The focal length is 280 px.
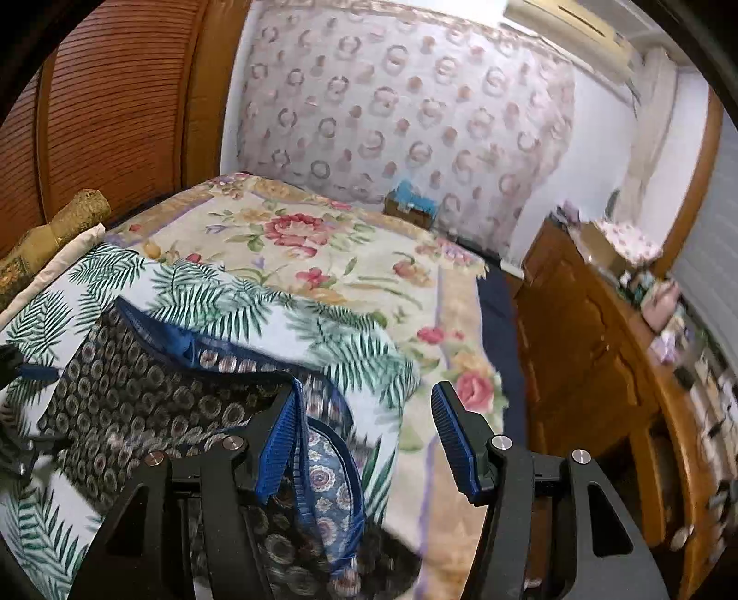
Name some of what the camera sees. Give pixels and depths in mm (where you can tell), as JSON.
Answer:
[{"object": "floral bedspread", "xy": [323, 259], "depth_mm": 929}, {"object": "garment", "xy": [152, 397]}, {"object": "wooden dresser", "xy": [586, 346], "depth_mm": 978}, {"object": "small box", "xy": [411, 203], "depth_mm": 1689}]

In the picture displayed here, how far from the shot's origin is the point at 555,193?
1516mm

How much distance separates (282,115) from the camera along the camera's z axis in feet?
5.224

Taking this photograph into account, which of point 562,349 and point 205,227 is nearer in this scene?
point 205,227

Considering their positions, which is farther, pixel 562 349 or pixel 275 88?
pixel 275 88

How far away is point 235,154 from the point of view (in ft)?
6.011

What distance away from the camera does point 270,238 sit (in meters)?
0.937

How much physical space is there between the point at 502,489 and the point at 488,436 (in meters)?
0.025

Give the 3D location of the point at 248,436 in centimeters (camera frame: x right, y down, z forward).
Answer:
(-3.8, 3.8, 8.0)

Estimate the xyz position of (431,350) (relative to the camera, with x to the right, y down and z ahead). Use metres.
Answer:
(0.175, 0.094, 0.764)

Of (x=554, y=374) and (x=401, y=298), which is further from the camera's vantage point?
(x=554, y=374)

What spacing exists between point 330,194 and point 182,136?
1177 millimetres

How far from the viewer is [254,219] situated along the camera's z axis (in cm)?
100.9

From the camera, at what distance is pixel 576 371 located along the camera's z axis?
3.274 feet

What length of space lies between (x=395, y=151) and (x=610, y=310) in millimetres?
1550

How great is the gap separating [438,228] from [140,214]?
177.4 centimetres

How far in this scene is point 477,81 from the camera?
1214 millimetres

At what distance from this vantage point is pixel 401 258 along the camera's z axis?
3.495 ft
